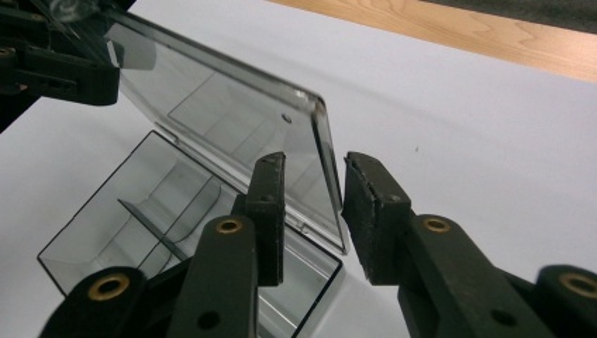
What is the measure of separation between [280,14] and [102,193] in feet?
0.83

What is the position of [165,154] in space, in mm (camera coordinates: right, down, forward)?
(-112, -12, 259)

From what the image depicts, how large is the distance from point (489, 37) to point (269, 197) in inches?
12.11

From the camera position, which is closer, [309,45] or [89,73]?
[89,73]

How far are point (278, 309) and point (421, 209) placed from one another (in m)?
0.12

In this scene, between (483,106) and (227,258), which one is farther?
(483,106)

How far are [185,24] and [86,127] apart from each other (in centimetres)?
16.7

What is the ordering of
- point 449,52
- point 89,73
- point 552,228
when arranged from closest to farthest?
1. point 89,73
2. point 552,228
3. point 449,52

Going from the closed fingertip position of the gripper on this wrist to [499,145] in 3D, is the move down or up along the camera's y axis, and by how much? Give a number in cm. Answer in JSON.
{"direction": "up", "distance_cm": 2.3}

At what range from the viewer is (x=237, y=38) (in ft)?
1.11

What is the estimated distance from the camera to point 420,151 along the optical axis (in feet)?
0.75

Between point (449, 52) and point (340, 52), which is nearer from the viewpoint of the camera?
point (449, 52)

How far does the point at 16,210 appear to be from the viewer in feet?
0.99

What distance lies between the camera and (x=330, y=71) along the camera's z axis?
0.934 feet

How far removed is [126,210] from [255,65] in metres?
0.18

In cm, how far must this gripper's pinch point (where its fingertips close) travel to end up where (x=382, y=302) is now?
11.8

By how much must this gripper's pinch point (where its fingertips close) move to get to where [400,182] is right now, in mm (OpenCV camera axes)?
(65, 3, 109)

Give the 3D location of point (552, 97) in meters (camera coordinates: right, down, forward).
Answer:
(0.187, -0.052, 0.222)

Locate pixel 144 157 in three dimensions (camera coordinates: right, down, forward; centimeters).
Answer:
(-12.2, -0.9, 24.3)

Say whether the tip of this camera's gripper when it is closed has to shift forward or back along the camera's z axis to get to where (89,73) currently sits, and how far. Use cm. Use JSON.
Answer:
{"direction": "forward", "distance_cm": 4.9}

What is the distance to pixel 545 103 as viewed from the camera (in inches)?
8.73

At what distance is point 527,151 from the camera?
210 millimetres

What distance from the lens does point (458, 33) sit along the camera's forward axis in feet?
0.97

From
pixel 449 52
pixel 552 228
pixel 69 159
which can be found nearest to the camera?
pixel 552 228

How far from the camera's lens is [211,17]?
14.53 inches

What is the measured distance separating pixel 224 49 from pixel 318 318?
283 millimetres

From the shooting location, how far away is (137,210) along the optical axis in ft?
0.84
